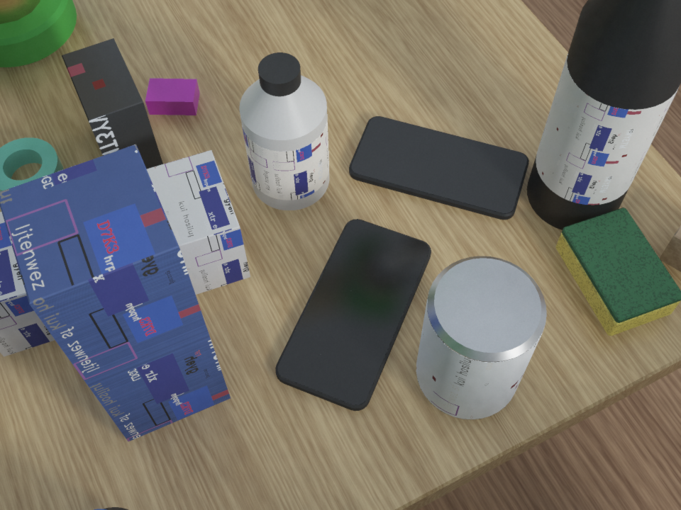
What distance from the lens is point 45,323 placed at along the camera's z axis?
42.5 cm

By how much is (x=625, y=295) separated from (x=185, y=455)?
336 mm

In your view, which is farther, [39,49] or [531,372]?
[39,49]

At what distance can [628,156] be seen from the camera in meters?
0.588

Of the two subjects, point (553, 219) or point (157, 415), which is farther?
point (553, 219)

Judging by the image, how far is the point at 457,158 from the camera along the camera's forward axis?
0.701 m

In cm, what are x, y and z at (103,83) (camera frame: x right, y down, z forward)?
(-18.2, -13.2, 64.2)

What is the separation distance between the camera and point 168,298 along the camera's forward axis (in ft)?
1.498

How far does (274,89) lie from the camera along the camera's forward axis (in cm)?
58.7

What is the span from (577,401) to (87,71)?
445 millimetres

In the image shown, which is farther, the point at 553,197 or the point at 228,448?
the point at 553,197

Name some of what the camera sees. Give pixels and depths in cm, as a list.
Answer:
- bottle [286,134]: 60.6 cm
- sponge [618,271]: 62.0 cm

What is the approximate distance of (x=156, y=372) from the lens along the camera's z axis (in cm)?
52.0

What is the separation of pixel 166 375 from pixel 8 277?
13.9 centimetres

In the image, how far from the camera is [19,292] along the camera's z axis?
56.5cm

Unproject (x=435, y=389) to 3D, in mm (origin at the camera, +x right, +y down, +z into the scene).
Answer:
(65, 92, 570)

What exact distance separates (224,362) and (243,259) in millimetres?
78

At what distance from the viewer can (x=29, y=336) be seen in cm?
61.1
